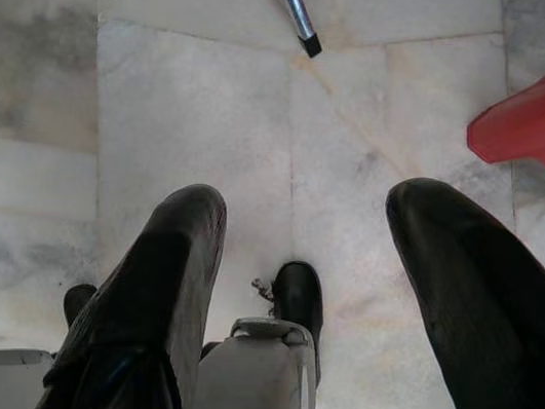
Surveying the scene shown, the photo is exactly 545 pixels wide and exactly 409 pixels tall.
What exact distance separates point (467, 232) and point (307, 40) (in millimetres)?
593

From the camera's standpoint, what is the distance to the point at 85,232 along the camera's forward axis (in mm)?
679

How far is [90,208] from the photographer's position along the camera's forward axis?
0.679 meters

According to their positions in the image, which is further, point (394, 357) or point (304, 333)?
point (394, 357)

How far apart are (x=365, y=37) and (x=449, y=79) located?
139mm

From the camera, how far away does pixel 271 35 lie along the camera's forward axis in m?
0.648

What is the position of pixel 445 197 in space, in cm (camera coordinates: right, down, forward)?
(3.6, -0.1, 8.8)

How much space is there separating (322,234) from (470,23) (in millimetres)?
384

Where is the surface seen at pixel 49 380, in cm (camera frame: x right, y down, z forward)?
(-3.7, 2.9, 6.8)

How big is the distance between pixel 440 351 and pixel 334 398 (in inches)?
24.60

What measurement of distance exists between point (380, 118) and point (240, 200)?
0.248 metres

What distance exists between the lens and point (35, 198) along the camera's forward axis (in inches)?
27.31

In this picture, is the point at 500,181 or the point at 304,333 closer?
the point at 304,333

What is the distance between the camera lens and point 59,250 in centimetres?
68.5

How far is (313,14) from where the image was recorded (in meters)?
0.641

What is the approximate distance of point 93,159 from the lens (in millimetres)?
680

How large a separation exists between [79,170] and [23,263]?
190mm

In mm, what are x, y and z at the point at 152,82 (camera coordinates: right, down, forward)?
(-197, -200, 670)

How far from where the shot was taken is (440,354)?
8.1 cm

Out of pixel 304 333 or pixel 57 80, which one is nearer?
pixel 304 333

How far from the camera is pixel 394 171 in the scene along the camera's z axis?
63.1 cm
